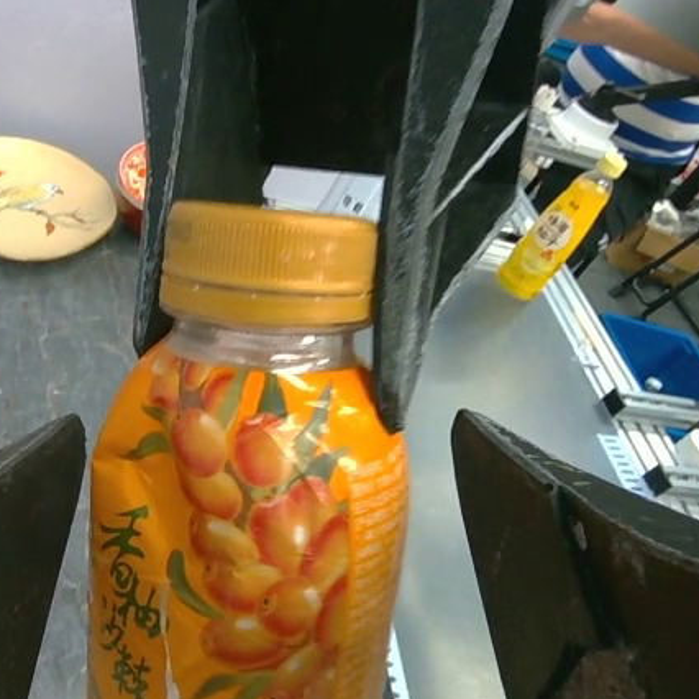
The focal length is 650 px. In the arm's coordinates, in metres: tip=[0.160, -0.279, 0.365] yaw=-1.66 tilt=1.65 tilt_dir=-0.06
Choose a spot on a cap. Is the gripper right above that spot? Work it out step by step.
Cap: pixel (268, 268)
Going straight down, the gripper lands at: (266, 423)
Gap right in the picture ≈ -0.014 m
Gap up in the picture ≈ -0.010 m (as if seen from straight overhead; perspective puts the point's pixel above the landing spot)
Picture right, in the arm's axes = (cos(yaw), sin(yaw)) = (cos(-1.66), sin(-1.66)) = (-0.089, -0.996)
Picture up, in the arm's axes = (-sin(yaw), cos(yaw)) = (0.996, -0.089)
Move = gap right * picture right + gap up * picture up = -0.014 * (-0.089, -0.996) + (-0.010) * (0.996, -0.089) = (-0.009, 0.015) m
Target = tip + move = (0.160, -0.279) + (-0.009, 0.015) = (0.151, -0.264) m
Length of the move = sqrt((-0.009)^2 + 0.015^2) = 0.017 m
Lined up (within 0.02 m)? 0.017 < 0.02, so yes
